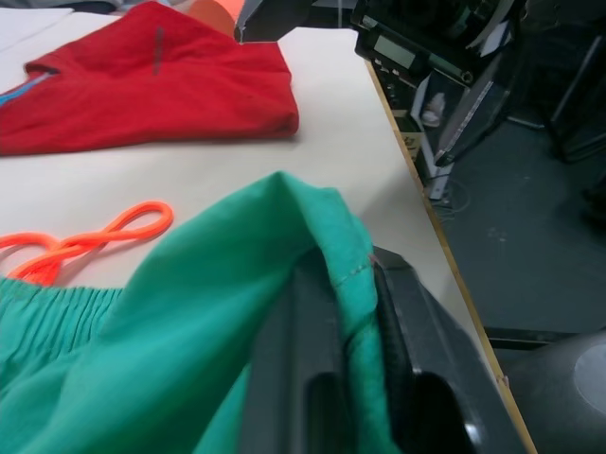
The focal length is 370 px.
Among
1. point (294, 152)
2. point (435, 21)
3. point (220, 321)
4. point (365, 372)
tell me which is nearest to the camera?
point (365, 372)

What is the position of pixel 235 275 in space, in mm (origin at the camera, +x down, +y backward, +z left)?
(12, -93, 17)

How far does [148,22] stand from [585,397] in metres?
0.489

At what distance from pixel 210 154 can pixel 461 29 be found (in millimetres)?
169

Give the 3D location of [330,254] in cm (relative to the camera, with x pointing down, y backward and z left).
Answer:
(0.5, -6.9, -0.5)

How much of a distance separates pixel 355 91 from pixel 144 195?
224 millimetres

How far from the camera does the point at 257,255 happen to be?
9.1 cm

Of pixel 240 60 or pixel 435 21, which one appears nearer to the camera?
pixel 435 21

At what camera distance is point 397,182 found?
249 mm

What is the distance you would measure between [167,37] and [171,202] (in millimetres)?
234

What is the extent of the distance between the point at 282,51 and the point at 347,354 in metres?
0.420

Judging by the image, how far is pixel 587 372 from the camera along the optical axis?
0.873 feet

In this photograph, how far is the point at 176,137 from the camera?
0.867 feet

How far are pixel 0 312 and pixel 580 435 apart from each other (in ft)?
1.127

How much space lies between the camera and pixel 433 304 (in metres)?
0.066

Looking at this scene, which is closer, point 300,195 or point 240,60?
point 300,195

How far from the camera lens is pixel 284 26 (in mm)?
158

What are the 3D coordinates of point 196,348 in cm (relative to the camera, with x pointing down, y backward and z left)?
(2.7, -8.3, 2.4)

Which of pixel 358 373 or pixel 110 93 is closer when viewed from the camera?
pixel 358 373

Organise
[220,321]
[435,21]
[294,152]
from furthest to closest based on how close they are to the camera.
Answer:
[294,152] > [435,21] > [220,321]

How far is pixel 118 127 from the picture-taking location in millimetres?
264

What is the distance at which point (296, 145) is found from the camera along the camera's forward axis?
274 millimetres

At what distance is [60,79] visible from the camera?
0.305m
